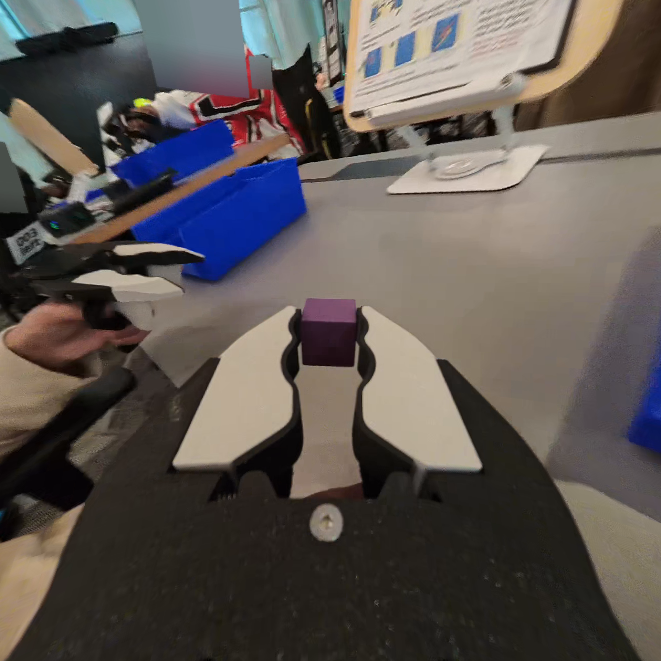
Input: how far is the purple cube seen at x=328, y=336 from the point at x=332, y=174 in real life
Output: 30.5 inches.
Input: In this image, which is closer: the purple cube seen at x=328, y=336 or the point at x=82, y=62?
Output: The purple cube seen at x=328, y=336.
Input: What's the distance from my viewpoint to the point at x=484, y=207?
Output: 15.4 inches.
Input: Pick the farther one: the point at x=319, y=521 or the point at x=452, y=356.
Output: The point at x=452, y=356.
